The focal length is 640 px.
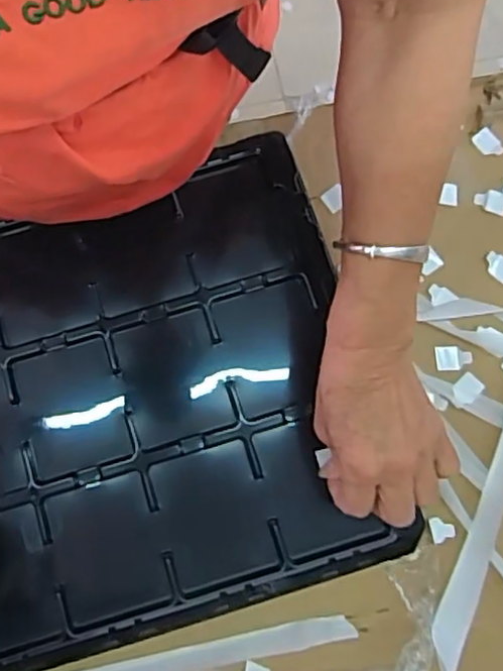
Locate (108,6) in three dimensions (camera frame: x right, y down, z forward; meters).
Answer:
(-0.050, -0.116, 0.209)

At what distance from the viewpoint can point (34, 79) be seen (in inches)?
9.01

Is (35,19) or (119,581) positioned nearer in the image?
(35,19)

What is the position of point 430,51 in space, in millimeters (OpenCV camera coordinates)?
(91, -147, 331)

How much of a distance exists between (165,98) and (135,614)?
0.357m

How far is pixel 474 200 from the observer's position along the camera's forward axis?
55.0 centimetres

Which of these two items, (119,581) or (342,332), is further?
(119,581)

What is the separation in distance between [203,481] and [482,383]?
0.228 m

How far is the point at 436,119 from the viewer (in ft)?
1.152

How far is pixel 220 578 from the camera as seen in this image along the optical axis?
0.489 metres

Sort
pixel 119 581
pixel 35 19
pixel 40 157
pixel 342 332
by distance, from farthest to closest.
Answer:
pixel 119 581, pixel 342 332, pixel 40 157, pixel 35 19

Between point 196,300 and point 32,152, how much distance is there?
0.706 feet

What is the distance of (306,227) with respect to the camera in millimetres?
520

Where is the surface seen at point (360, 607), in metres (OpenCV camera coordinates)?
(0.075, 0.195, 0.510)

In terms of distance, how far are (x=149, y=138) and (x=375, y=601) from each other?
1.214ft

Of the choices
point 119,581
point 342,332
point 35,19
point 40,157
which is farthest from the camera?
point 119,581

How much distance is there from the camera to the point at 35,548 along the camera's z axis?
47.6cm

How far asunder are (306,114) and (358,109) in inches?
7.09

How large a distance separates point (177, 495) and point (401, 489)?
16.1 cm

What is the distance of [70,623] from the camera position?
474 mm

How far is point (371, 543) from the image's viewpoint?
1.643 ft

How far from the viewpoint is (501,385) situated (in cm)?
53.1
